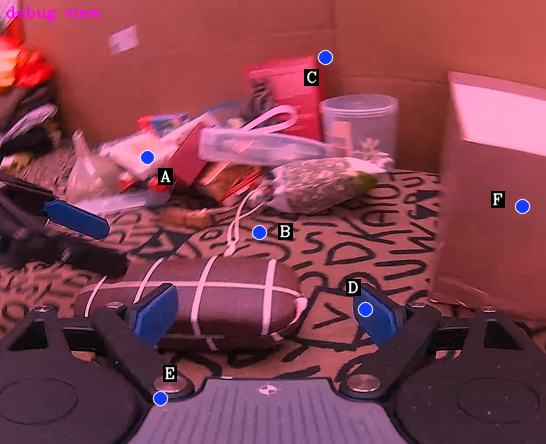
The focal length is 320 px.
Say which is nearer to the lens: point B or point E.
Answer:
Point E sits closer.
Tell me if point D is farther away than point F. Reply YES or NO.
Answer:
NO.
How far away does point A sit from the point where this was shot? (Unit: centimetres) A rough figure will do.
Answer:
The camera is 38 centimetres from point A.
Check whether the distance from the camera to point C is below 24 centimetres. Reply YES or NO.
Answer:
NO.
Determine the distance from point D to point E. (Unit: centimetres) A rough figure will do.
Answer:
Straight line: 9 centimetres.
